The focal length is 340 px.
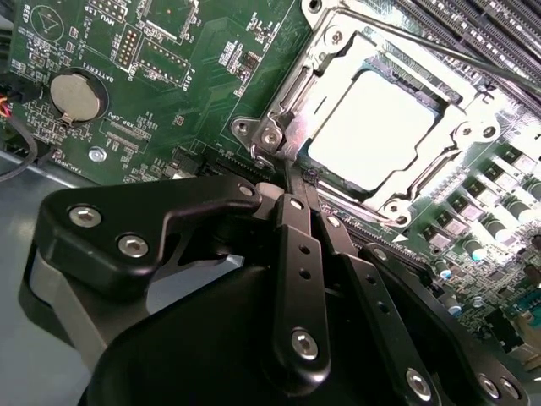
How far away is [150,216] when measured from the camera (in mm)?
80

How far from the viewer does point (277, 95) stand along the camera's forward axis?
136 mm

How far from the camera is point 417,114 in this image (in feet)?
0.45

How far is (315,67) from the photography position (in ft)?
0.42

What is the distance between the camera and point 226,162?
0.503ft

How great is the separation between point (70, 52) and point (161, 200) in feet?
0.30

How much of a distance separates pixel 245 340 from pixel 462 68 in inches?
5.23

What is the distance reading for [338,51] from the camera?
126 millimetres

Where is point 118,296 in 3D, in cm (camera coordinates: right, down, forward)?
(-3.1, 1.9, 6.8)

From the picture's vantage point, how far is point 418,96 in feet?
0.45

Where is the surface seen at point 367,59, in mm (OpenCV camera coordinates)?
(38, -54, 127)

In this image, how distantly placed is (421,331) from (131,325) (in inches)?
2.95

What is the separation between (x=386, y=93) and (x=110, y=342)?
123 millimetres

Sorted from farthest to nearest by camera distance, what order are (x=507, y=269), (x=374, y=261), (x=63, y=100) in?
(x=507, y=269) > (x=63, y=100) > (x=374, y=261)

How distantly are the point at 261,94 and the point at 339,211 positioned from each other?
2.78 inches

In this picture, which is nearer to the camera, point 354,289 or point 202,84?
point 354,289

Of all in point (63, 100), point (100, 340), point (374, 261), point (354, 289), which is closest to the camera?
point (100, 340)

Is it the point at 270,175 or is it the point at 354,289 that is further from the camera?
the point at 270,175

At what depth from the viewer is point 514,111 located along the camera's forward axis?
0.466 feet

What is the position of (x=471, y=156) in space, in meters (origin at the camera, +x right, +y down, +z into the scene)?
(0.094, -0.021, 0.154)

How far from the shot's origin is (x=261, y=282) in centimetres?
8.3

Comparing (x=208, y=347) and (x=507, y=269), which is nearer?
(x=208, y=347)

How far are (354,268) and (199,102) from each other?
95 mm
